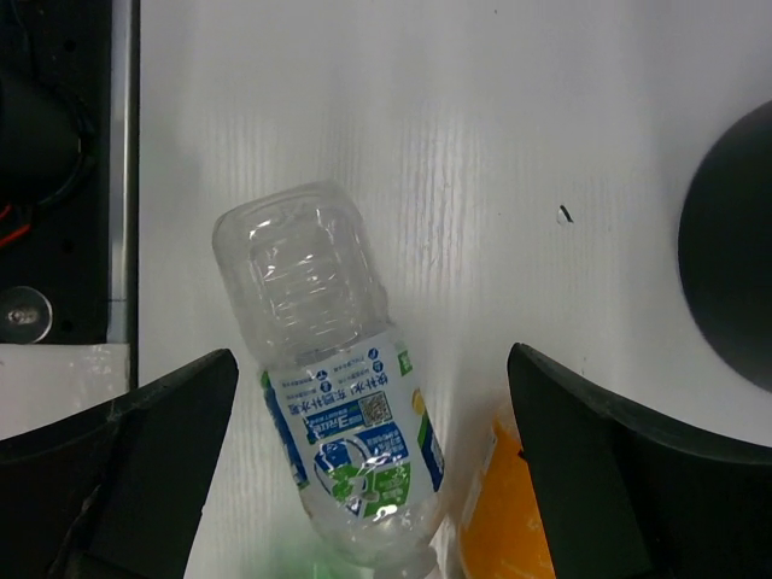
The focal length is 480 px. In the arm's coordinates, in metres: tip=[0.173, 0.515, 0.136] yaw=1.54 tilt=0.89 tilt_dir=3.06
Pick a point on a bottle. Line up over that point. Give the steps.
Bottle: pixel (344, 401)
Going straight down, the gripper lands at: (369, 342)
Gap right in the picture ≈ -0.010 m
Gap up in the picture ≈ -0.023 m
Picture right, in the arm's axes = (cos(yaw), sin(yaw)) = (cos(1.54), sin(1.54)) = (0.031, 1.000)
Picture up, in the arm's axes = (-sin(yaw), cos(yaw)) = (-1.000, 0.031)
Move = gap right × picture right + gap up × picture up = -0.010 × (0.031, 1.000) + (-0.023) × (-1.000, 0.031) = (0.023, -0.011) m
Goal = tip + move = (0.173, 0.515) + (0.023, -0.011) = (0.196, 0.504) m
Distance to move = √(0.023² + (-0.011)²) = 0.025 m
Lined up to begin with (within 0.02 m)? 0.025 ≥ 0.02, so no
